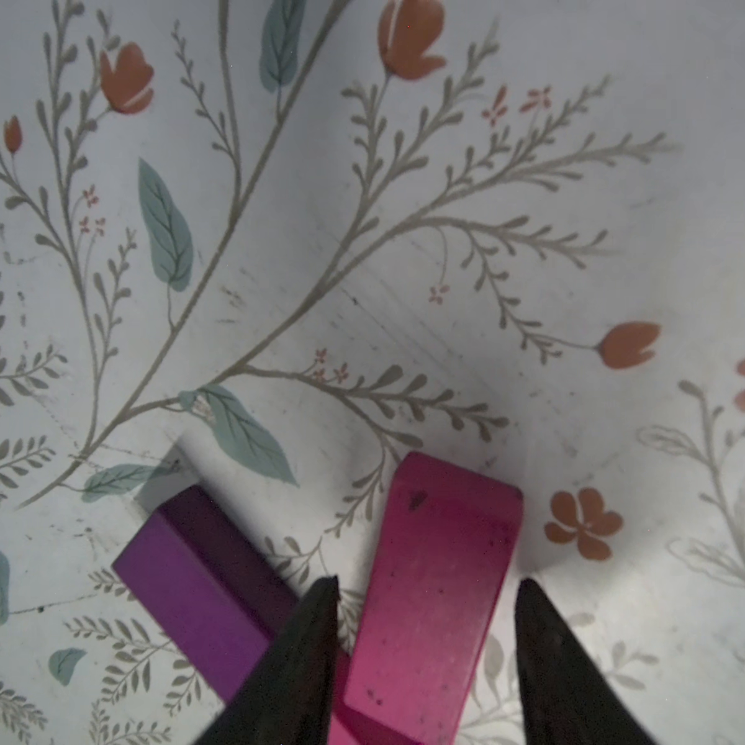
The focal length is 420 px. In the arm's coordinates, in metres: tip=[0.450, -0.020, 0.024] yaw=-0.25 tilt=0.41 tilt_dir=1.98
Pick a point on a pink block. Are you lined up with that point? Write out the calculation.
Pink block: at (444, 528)
Where the gripper would land: (431, 603)
Gap right in the image ≈ 0.003 m
Gap up in the image ≈ 0.019 m
Image right, in the arm's axes = (cos(yaw), sin(yaw)) = (cos(-0.25), sin(-0.25)) = (0.969, -0.247)
Image up, in the arm's axes = (-sin(yaw), cos(yaw)) = (0.247, 0.969)
Move = gap right × image right + gap up × image up = 0.003 × (0.969, -0.247) + 0.019 × (0.247, 0.969) = (0.008, 0.018) m
Goal = tip + move = (0.450, -0.020) + (0.008, 0.018) = (0.458, -0.002) m
Distance to move = √(0.008² + 0.018²) = 0.01970 m
Lined up (within 0.02 m)? 0.01970 < 0.02, so yes
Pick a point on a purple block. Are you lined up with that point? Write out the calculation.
Purple block: at (187, 566)
Where the gripper would land: (431, 603)
Gap right in the image ≈ -0.066 m
Gap up in the image ≈ 0.000 m
Image right, in the arm's axes = (cos(yaw), sin(yaw)) = (cos(-0.25), sin(-0.25)) = (0.969, -0.247)
Image up, in the arm's axes = (-sin(yaw), cos(yaw)) = (0.247, 0.969)
Move = gap right × image right + gap up × image up = -0.066 × (0.969, -0.247) + 0.000 × (0.247, 0.969) = (-0.064, 0.016) m
Goal = tip + move = (0.450, -0.020) + (-0.064, 0.016) = (0.386, -0.004) m
Distance to move = √((-0.064)² + 0.016²) = 0.066 m
Lined up (within 0.02 m)? 0.066 ≥ 0.02, so no
